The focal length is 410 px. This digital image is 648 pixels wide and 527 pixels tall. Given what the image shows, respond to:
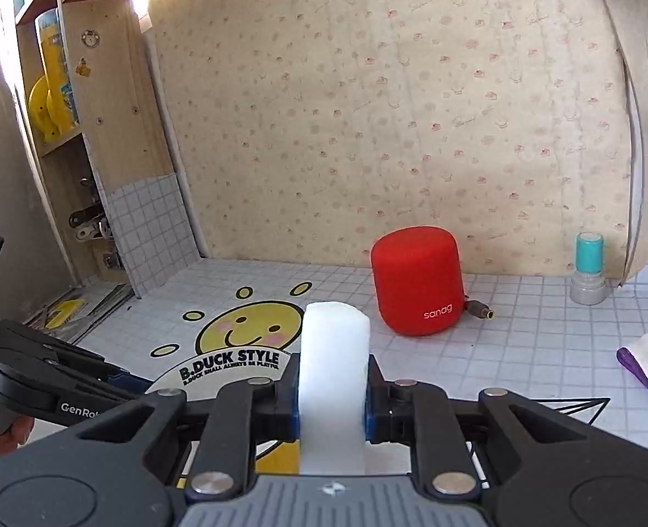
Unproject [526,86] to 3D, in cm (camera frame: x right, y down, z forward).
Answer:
(18.5, -16.2, 31.9)

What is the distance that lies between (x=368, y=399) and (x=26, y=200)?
71.6 centimetres

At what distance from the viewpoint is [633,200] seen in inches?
12.18

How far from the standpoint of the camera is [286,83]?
439 millimetres

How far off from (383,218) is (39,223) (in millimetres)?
586

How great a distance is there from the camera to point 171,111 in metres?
0.551

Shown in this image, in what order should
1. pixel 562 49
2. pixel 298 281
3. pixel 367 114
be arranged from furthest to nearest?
pixel 298 281 > pixel 367 114 > pixel 562 49

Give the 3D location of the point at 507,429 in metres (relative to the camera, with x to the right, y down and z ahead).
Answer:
(0.035, 0.032, 0.069)

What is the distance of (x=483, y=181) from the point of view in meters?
0.384

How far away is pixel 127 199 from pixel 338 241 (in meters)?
0.306

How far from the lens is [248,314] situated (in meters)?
0.459

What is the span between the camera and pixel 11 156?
0.526 metres

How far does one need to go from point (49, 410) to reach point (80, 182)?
552 mm

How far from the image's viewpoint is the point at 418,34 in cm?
34.5

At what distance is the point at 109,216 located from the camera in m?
0.515

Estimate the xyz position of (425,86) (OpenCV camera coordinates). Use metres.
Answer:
(0.099, -0.174, 0.371)

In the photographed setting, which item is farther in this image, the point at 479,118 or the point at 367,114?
the point at 367,114

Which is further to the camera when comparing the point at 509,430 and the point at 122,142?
the point at 122,142

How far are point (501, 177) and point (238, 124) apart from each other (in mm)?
325

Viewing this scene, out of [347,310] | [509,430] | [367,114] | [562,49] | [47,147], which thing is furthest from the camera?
[47,147]

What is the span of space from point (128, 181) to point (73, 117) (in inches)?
5.29

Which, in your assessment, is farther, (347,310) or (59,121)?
(59,121)

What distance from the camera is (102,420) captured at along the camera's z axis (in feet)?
0.228
